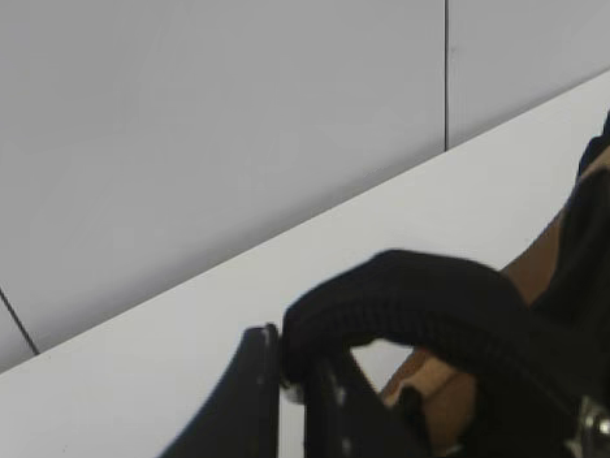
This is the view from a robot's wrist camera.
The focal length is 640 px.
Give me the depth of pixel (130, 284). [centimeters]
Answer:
50.4 cm
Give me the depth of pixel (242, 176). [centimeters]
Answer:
50.9 cm
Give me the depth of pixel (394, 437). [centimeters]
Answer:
8.3 cm
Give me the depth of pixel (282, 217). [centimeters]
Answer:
55.4 cm
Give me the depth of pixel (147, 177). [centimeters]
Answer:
46.5 cm
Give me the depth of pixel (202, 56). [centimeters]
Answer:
43.9 cm
